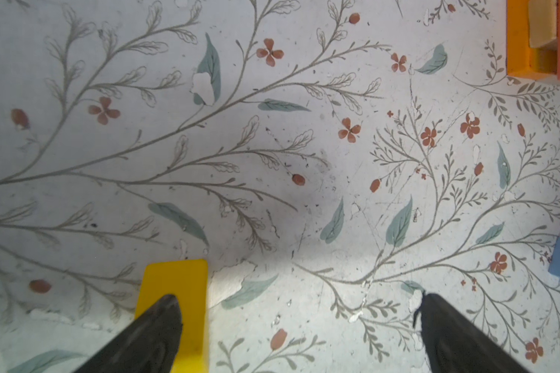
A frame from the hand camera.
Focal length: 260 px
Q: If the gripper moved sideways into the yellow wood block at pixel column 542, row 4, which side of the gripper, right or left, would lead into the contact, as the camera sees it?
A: Right
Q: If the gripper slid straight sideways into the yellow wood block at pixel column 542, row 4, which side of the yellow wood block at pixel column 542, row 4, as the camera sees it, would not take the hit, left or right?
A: Right
